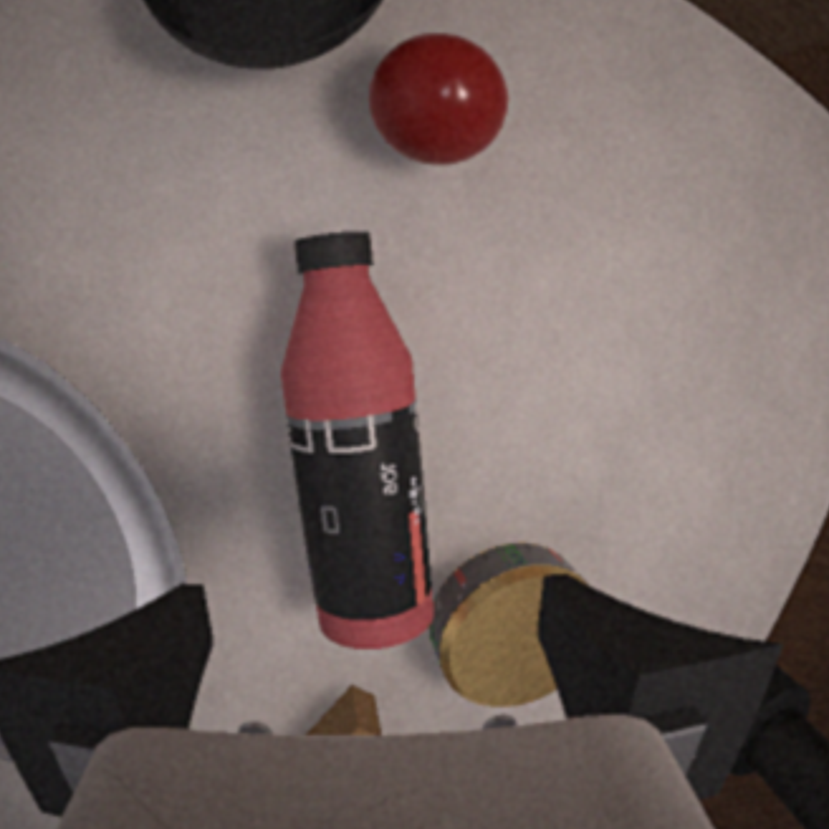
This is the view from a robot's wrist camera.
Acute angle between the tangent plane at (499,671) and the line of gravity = 90 deg
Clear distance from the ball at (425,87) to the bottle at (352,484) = 3.5 centimeters
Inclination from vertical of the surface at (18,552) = 90 deg
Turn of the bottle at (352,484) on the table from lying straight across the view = 85 deg
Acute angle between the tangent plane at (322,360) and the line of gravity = 58 deg
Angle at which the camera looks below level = 74 deg
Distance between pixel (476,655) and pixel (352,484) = 11.4 centimeters
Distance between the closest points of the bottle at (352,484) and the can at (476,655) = 0.9 centimeters
